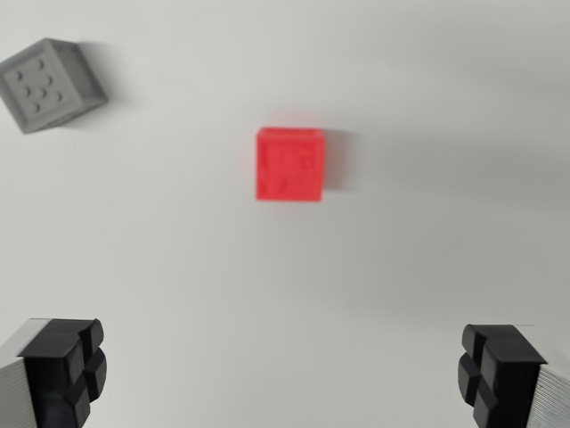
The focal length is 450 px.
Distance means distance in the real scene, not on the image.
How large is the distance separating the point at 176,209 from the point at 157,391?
0.201 meters

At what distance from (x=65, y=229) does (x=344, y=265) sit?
266 millimetres

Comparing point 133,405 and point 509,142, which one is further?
point 133,405

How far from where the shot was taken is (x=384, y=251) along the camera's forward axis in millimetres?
431

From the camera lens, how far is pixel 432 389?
18.57 inches

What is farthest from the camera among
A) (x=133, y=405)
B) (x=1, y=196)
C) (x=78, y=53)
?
(x=133, y=405)

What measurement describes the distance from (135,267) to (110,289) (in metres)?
0.035

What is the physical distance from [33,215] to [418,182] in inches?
14.07

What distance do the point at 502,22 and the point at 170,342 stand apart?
42.2cm

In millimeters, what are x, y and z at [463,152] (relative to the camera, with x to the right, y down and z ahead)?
(153, -57, 405)

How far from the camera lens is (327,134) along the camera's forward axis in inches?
15.81

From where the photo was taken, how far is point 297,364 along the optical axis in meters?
0.465

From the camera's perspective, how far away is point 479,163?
0.408 metres

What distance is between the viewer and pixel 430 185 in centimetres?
41.3

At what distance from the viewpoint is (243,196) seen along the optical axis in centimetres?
41.7

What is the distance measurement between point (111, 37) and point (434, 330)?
1.316ft

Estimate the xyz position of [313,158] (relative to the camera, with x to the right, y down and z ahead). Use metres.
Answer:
(0.017, -0.045, 0.357)

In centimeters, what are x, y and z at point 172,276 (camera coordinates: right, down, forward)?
(-11.6, 6.0, 43.9)

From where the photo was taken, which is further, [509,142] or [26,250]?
[26,250]

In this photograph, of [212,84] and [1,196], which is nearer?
[212,84]

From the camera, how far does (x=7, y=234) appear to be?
0.428 m

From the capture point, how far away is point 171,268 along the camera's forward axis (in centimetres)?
43.7

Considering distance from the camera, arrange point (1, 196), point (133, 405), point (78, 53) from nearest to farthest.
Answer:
1. point (78, 53)
2. point (1, 196)
3. point (133, 405)
